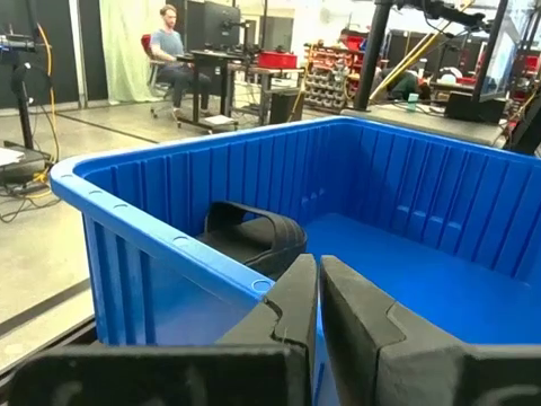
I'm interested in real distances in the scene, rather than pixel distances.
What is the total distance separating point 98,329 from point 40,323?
1.52 meters

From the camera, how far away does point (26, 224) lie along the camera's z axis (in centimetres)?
234.6

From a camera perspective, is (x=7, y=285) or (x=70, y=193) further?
(x=7, y=285)

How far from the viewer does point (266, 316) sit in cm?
6.7

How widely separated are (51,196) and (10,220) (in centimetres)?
39.8

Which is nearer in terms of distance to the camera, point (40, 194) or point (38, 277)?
point (38, 277)

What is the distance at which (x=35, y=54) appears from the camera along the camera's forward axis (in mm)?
2820

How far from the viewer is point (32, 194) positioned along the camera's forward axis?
9.091 feet

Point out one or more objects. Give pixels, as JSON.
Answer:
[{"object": "person", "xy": [166, 51]}]

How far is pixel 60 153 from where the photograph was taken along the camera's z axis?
3.70 metres

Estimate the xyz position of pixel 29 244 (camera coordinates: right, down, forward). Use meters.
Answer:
(-1.389, 0.238, 2.143)

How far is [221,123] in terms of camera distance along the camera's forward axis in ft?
16.05

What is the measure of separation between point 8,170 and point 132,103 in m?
3.41

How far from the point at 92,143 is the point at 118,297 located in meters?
4.29

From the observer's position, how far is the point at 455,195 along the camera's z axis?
57.4cm

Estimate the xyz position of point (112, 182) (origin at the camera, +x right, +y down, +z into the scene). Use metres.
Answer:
(-0.152, -0.020, 0.356)

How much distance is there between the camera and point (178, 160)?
1.390 feet

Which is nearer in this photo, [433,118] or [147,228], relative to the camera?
[147,228]
